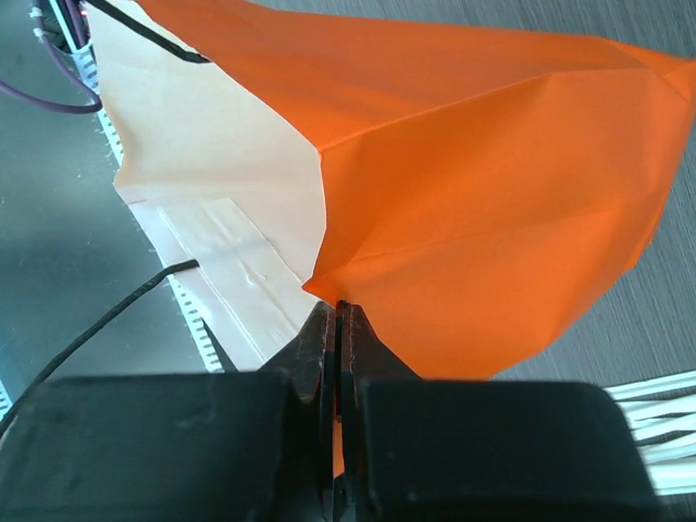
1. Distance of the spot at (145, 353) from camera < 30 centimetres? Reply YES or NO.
NO.
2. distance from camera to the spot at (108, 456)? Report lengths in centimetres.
About 3.1 centimetres.
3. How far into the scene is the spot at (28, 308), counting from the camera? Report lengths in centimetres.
About 57.1 centimetres from the camera.
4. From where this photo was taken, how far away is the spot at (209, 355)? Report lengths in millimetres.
Its depth is about 505 millimetres.
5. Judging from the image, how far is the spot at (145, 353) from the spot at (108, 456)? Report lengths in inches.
They're about 22.2 inches apart.
